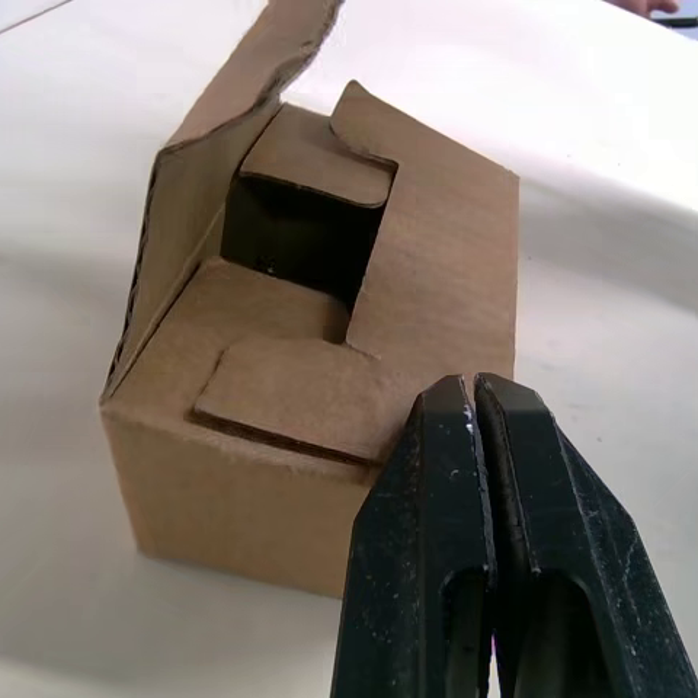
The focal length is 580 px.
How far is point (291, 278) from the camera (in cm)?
14.7
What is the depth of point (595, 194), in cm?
30.4
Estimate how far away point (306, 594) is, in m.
0.124
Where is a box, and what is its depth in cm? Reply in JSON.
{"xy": [346, 319], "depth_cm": 10.9}
